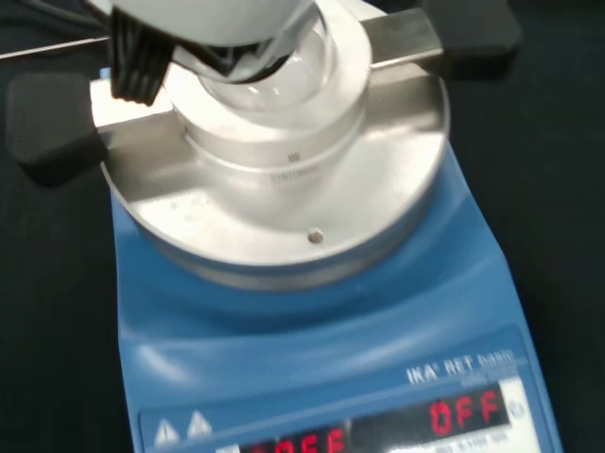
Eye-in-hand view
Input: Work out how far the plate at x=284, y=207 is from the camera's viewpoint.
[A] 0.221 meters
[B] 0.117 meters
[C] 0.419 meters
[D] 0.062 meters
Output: A
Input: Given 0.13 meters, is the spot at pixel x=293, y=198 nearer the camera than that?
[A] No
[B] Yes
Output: A
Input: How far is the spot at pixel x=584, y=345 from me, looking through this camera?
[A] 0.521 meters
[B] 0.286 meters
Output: B
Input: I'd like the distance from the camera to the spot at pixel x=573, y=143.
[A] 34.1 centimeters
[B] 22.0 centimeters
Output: A
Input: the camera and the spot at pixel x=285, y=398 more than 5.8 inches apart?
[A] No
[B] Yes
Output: B
